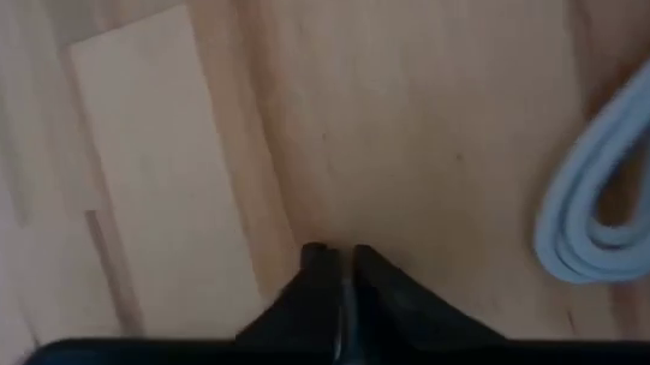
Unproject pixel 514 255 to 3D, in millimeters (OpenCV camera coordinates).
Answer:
(49, 19, 100)

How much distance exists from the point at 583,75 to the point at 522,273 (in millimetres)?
50

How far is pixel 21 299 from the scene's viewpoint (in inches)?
5.36

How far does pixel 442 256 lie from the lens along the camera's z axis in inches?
4.07

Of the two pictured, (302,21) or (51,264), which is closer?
(302,21)

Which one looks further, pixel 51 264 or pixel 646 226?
pixel 51 264

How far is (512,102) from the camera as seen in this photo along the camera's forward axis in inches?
3.75

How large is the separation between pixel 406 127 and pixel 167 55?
7.0 centimetres

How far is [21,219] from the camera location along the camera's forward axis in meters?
0.131

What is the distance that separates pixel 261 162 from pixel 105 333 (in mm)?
85

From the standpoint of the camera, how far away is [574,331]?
0.326 feet

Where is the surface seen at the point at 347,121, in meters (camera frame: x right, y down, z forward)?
(0.006, -0.016, 0.104)

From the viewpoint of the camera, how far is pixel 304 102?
0.105 m

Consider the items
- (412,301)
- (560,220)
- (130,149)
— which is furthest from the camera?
(130,149)

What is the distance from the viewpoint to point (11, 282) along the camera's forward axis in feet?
0.446

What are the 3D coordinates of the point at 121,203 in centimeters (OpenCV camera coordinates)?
(-6.5, 0.7, 12.1)

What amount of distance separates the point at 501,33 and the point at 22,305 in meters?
0.178

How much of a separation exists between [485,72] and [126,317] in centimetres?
13.2

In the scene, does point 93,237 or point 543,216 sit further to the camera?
point 93,237

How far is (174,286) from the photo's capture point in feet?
0.398

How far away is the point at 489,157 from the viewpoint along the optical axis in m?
0.098

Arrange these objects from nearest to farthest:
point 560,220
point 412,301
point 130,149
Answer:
point 412,301, point 560,220, point 130,149

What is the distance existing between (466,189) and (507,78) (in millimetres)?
28
